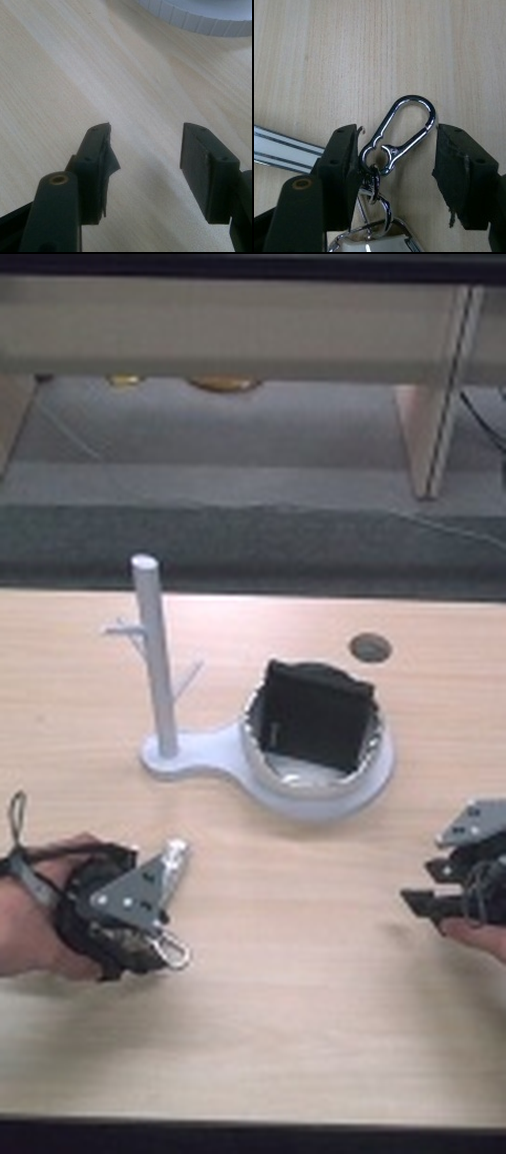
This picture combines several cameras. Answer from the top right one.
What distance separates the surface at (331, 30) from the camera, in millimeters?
138
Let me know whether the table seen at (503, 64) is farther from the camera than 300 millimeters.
nope
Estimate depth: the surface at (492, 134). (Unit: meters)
0.115
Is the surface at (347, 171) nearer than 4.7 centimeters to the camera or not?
nope
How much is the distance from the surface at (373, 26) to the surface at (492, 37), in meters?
0.064
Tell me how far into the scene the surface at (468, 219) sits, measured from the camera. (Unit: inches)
2.9
